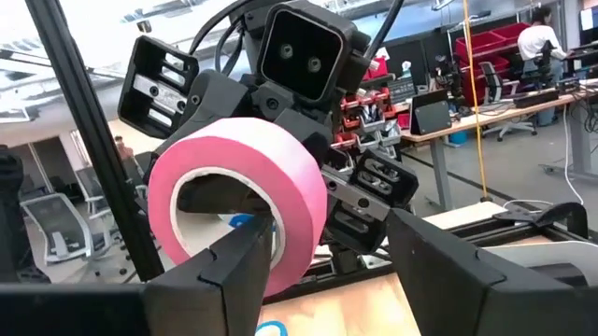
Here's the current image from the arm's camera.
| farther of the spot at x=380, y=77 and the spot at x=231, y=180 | the spot at x=380, y=77 |
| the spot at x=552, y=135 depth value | 3.75 m |
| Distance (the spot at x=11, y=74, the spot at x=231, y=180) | 5.37 m |
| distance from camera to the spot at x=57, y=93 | 4.06 m |
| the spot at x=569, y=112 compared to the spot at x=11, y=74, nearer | the spot at x=569, y=112 |
